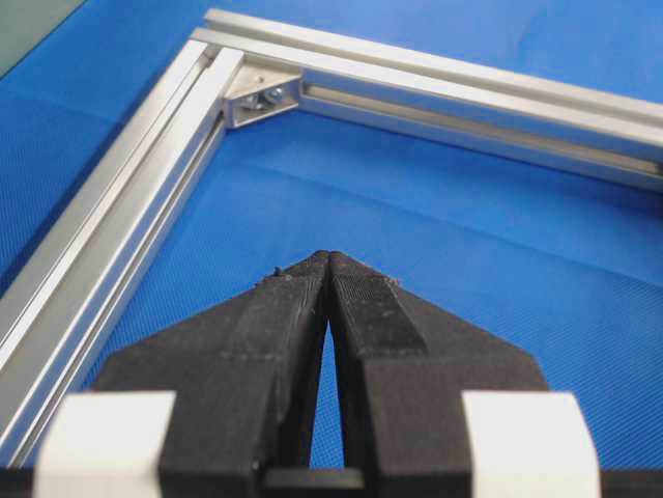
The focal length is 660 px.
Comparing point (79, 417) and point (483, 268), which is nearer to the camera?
point (79, 417)

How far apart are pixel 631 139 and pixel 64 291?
252mm

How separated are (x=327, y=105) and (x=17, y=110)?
15.7 centimetres

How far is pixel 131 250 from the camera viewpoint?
26.1 centimetres

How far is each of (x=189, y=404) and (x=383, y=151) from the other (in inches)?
10.52

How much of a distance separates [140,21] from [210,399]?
14.22 inches

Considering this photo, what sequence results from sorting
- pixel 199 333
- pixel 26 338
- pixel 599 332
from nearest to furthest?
1. pixel 199 333
2. pixel 26 338
3. pixel 599 332

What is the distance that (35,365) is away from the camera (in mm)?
220

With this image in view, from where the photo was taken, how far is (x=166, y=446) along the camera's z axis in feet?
0.21

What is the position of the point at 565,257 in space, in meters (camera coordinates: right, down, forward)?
(0.107, 0.006, 0.288)

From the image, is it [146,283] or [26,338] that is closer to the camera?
[26,338]

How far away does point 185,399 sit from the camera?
0.07 meters

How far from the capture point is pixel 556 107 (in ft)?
1.03

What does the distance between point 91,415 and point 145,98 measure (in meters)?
0.30

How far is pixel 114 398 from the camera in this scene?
0.232 ft

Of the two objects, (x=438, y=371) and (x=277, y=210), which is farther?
(x=277, y=210)

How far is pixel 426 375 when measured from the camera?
7.4cm

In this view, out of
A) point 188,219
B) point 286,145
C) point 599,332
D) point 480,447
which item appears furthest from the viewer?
point 286,145

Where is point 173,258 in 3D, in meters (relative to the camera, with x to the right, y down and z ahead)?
(-0.061, 0.006, 0.277)

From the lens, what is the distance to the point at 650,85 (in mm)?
372

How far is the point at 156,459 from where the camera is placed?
0.06 meters

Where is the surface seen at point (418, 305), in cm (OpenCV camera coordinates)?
(1.5, 0.9, 10.3)
